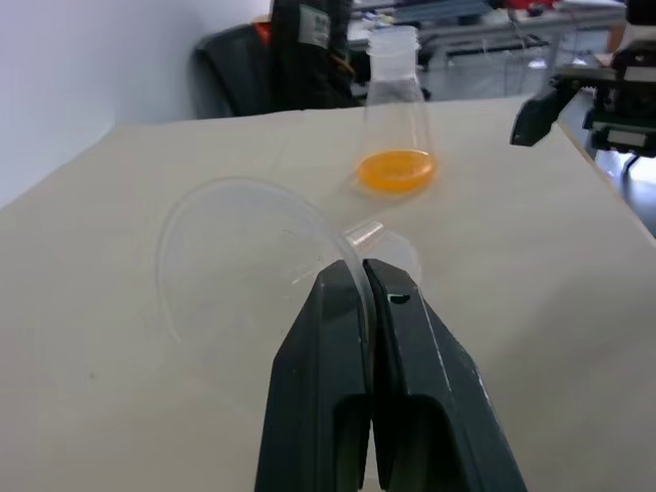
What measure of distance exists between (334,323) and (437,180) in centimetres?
42.1

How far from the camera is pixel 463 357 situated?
0.212 feet

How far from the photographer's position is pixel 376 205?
440mm

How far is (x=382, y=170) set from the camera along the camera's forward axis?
18.47 inches

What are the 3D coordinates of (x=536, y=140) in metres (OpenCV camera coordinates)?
(0.128, -0.065, 0.245)

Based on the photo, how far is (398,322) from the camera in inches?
2.70

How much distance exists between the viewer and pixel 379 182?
458 mm

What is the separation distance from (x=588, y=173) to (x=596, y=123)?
215 millimetres

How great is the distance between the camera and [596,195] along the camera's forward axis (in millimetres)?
406

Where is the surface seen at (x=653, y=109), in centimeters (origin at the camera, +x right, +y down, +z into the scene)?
(19.3, -8.2, 23.6)

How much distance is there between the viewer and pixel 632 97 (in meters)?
0.238

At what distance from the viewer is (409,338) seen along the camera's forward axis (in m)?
0.066

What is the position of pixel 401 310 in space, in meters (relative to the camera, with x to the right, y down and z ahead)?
(0.013, 0.011, 0.072)

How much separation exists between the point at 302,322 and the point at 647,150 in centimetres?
27.8

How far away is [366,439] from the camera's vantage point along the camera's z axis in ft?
0.207
